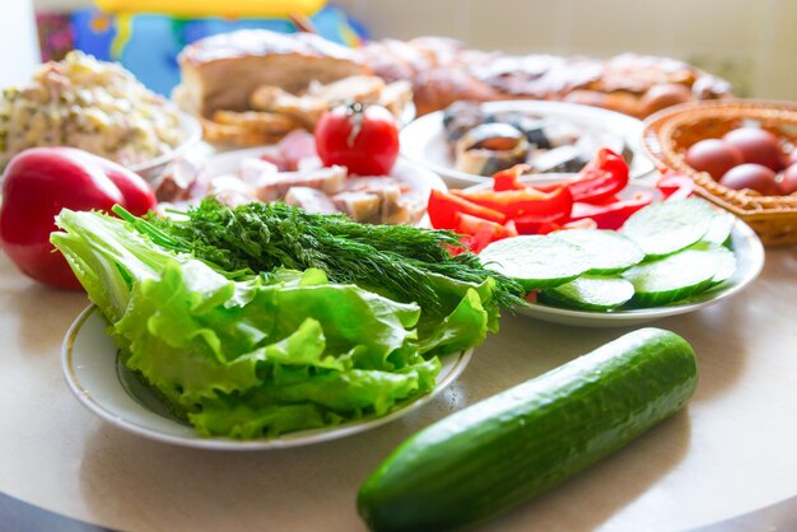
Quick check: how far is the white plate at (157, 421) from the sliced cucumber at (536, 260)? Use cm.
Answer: 23.1 cm.
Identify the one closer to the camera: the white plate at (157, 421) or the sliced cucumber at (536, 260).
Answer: The white plate.
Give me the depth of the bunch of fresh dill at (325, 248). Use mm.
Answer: 655 mm.
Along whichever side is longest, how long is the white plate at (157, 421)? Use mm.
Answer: 185 mm.
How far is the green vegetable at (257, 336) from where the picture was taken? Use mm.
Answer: 571 mm.
